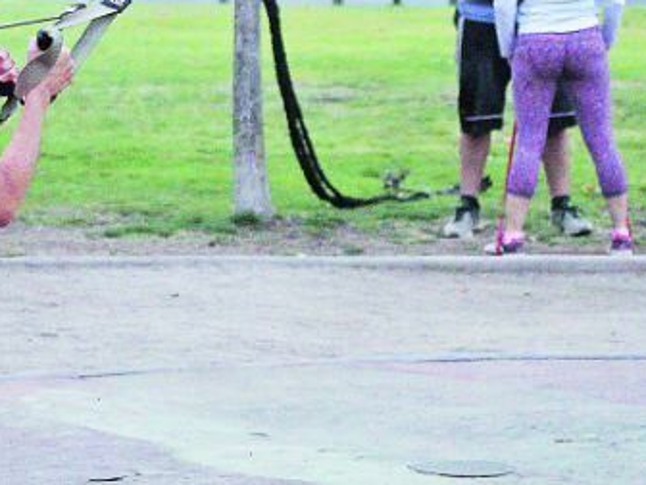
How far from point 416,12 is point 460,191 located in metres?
17.6

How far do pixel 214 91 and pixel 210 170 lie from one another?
190 inches

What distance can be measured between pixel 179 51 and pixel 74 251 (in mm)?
11814

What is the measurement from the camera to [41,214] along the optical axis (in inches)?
518

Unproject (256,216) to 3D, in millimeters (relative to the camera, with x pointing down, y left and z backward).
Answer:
(-135, 344, -12803)

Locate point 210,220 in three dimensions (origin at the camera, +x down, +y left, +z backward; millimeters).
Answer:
(-115, 588, -12891)

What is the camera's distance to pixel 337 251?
39.2 ft

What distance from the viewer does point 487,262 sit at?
37.0 ft

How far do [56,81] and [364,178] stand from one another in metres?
9.79

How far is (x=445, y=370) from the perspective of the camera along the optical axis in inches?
351

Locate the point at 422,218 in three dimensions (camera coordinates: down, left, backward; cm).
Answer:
(-13, -52, -1304)

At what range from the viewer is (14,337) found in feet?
31.4

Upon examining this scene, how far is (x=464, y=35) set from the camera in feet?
39.6

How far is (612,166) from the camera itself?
457 inches

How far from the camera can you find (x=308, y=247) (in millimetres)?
12065

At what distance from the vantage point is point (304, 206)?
44.2 feet

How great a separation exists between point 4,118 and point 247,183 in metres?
7.75
